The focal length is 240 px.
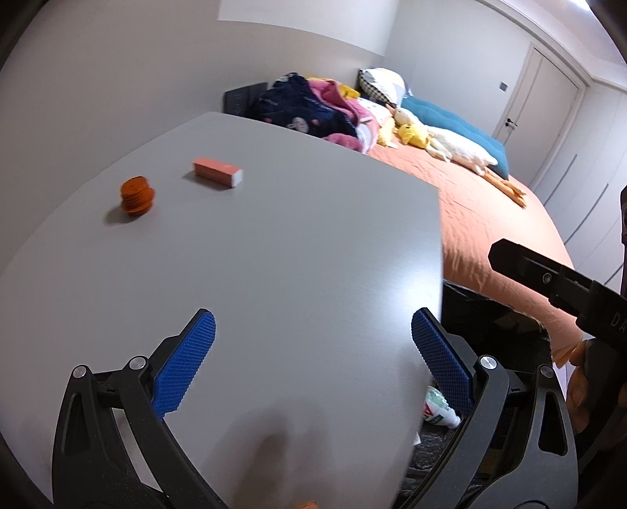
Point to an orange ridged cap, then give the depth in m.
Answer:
[137,195], 0.201 m

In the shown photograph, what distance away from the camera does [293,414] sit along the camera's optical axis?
0.14m

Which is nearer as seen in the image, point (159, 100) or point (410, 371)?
point (410, 371)

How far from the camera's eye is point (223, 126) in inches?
15.45

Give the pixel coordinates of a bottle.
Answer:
(439,411)

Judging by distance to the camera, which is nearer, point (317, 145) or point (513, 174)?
point (317, 145)

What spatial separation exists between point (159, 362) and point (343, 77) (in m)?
1.54

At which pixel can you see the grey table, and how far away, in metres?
[294,243], 0.237 metres

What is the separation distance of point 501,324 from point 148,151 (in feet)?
2.41

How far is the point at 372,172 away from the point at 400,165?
2.656ft

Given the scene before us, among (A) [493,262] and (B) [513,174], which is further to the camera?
(B) [513,174]

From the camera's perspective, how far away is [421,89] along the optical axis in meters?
2.10

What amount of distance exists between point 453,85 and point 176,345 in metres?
3.09

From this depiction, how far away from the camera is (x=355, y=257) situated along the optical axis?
241 mm

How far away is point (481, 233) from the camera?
2.823 ft

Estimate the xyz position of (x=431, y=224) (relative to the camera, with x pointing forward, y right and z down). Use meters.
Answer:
(0.307, 0.163, -0.035)

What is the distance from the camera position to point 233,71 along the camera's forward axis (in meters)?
0.42

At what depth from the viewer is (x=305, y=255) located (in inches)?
9.04

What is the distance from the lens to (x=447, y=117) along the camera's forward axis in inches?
60.76

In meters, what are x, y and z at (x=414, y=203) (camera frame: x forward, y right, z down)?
(0.333, 0.149, -0.069)
